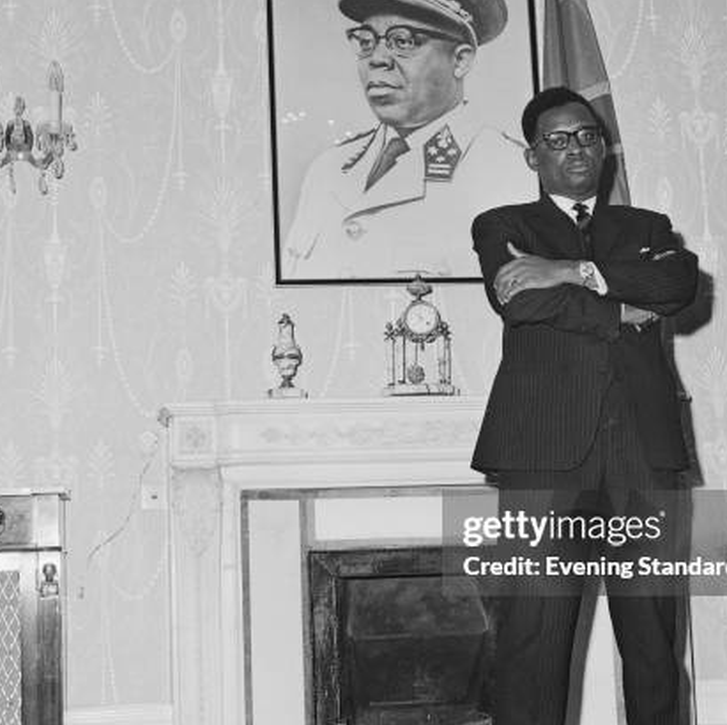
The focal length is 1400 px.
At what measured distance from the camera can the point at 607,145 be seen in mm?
4068

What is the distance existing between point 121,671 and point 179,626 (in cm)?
42

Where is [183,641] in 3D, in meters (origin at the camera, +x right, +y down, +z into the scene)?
(-0.47, 0.73, 3.66)

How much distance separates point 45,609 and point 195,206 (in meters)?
1.30

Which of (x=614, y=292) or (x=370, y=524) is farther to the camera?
(x=370, y=524)

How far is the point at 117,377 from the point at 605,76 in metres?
1.70

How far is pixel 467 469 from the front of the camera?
379 cm

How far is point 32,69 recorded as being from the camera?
13.7 feet

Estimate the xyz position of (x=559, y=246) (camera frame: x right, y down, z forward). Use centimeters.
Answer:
(41, -24, 295)

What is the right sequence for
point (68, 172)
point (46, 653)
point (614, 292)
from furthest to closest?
point (68, 172), point (46, 653), point (614, 292)

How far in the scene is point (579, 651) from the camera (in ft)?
12.4

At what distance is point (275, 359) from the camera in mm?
3983

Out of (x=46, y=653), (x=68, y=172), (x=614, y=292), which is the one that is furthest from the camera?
(x=68, y=172)

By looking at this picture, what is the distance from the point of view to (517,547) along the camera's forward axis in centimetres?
272

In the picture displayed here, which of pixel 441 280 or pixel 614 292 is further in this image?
pixel 441 280

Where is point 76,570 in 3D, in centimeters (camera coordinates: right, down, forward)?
(-82, 60, 401)

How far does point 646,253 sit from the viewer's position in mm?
2963

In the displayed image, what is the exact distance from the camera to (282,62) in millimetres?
4271

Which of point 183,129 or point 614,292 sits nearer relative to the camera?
point 614,292

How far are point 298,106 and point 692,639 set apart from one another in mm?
1971

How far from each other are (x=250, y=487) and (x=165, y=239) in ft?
2.87

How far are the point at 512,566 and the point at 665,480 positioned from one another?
41 centimetres

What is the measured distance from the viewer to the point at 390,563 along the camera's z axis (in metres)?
3.78
